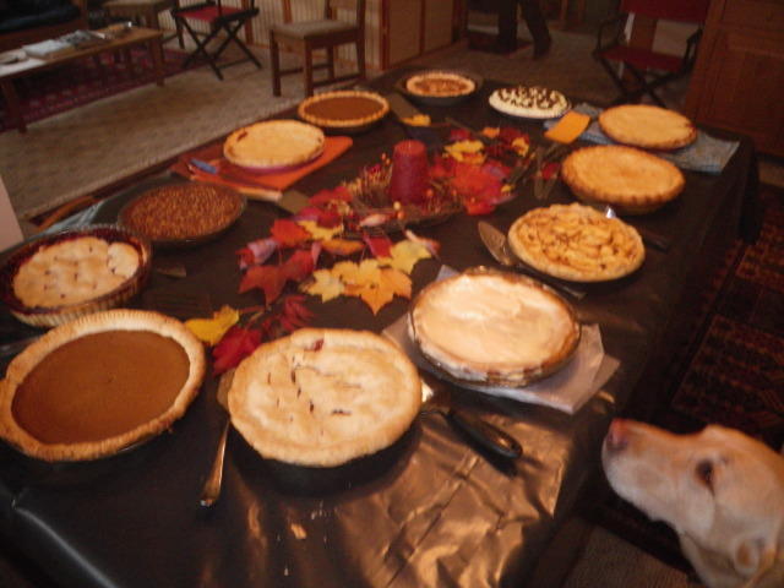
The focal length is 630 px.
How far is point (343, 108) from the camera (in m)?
1.73
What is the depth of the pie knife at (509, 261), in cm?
118.9
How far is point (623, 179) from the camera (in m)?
1.41
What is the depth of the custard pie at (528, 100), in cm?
185.9
